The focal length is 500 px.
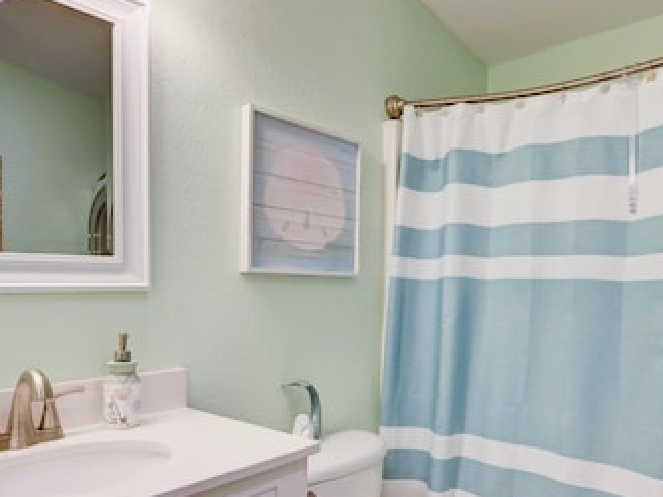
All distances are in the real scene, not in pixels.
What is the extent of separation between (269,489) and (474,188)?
1.20 metres

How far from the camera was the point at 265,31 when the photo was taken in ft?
4.90

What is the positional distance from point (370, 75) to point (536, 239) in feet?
2.66

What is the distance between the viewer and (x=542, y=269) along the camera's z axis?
151 cm

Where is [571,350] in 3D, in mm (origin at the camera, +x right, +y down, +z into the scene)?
(713, 304, 1414)

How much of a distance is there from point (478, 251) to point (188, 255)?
93 cm

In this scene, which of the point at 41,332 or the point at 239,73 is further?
the point at 239,73

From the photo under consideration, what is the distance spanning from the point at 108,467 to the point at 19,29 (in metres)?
0.88

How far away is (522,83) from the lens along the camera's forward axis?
7.35 ft

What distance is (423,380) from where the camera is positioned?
1.70 meters

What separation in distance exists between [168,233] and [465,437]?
1122 mm

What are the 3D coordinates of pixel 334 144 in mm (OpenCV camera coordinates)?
(20, -329, 1667)

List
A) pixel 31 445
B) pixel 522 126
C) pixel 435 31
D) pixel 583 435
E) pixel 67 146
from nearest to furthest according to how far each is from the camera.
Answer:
pixel 31 445 < pixel 67 146 < pixel 583 435 < pixel 522 126 < pixel 435 31

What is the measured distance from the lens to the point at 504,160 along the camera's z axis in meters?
1.65

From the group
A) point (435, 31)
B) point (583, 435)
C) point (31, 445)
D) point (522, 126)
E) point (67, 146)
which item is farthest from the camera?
point (435, 31)

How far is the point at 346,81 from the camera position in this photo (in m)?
1.73

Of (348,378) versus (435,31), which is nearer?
(348,378)

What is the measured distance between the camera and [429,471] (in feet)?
5.37

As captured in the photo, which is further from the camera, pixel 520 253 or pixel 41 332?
pixel 520 253

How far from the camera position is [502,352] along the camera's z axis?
1.55 metres

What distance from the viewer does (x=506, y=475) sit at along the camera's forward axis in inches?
58.8

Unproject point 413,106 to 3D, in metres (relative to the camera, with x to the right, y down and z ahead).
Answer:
(0.30, -0.50, 1.82)

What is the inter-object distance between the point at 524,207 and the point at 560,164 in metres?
0.16
